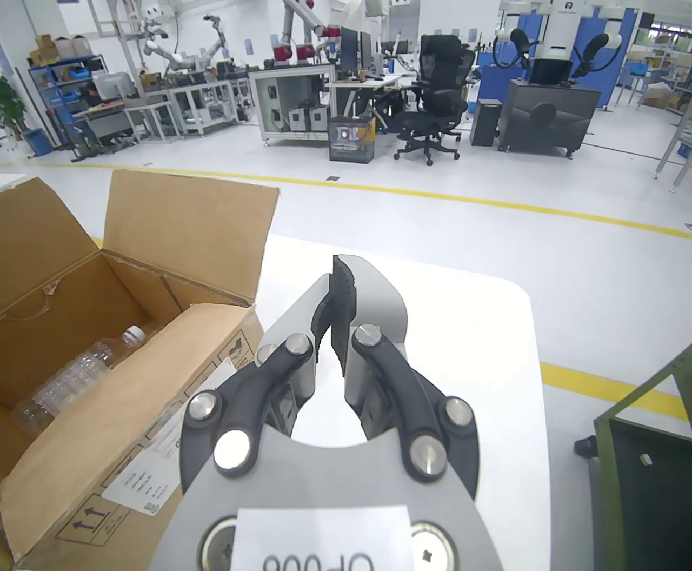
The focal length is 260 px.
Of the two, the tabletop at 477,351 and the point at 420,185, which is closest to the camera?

the tabletop at 477,351

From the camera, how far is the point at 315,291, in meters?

0.114m

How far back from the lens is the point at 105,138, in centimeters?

377.4cm

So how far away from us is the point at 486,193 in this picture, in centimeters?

212.0cm

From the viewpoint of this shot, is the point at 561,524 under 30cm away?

no

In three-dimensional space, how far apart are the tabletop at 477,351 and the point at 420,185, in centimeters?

216.1cm

